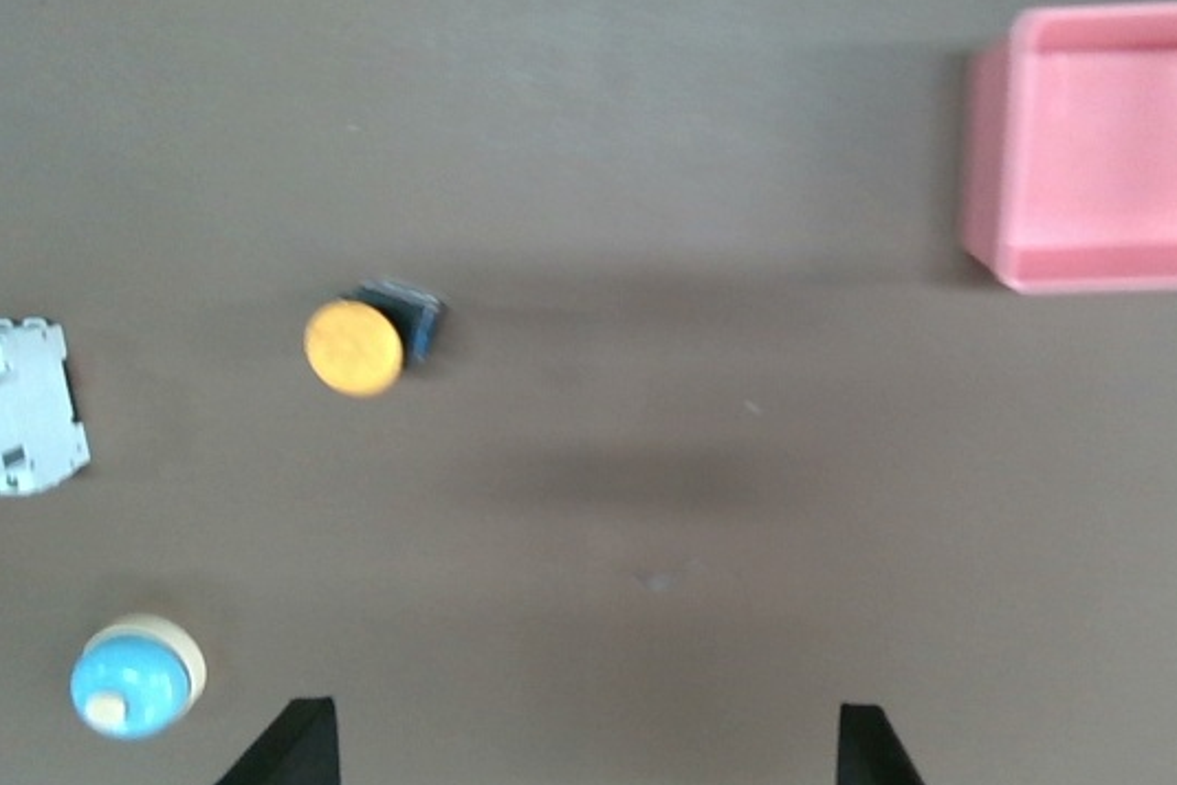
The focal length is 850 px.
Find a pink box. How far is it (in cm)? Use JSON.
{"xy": [1151, 137], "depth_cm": 40.6}
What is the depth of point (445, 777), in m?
0.505
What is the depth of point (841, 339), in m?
0.434
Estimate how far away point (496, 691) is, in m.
0.489
